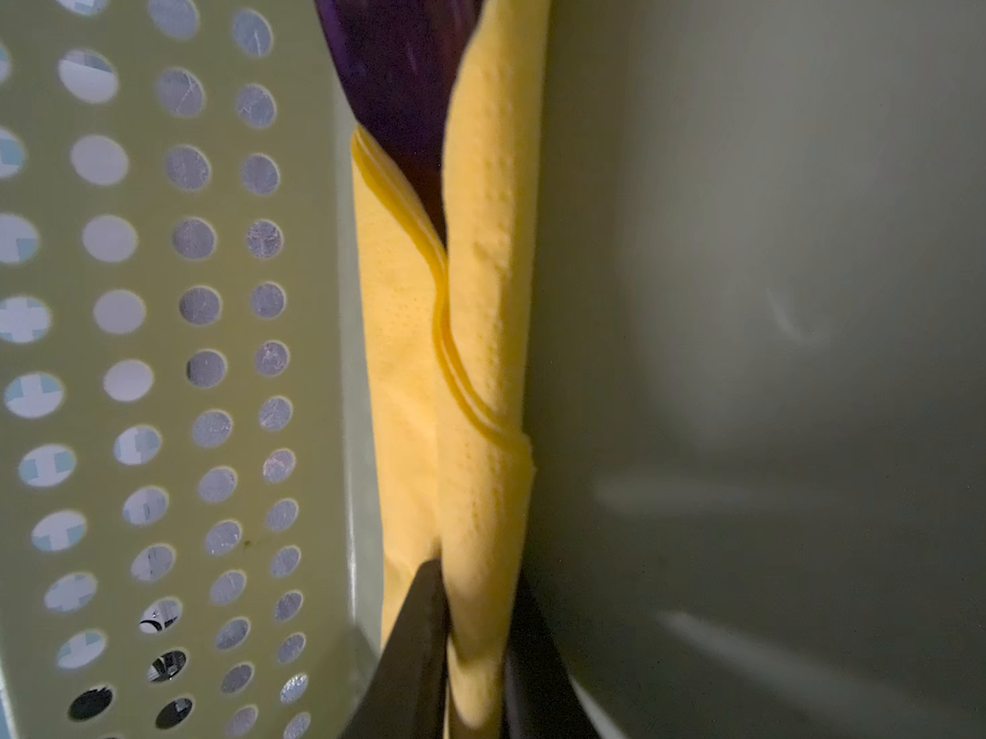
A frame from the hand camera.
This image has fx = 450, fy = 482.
Query: How far ahead, along the approach direction, is the pale green perforated basket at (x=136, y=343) from the gripper fingers? Tell me briefly.
Result: The pale green perforated basket: 3.2 centimeters.
Query: What move in the plane perpendicular to the gripper's axis makes the tool tip face the pale green perforated basket head-on? Answer in a sentence.
Result: Translate 7.7 centimeters to the left and 3.8 centimeters up.
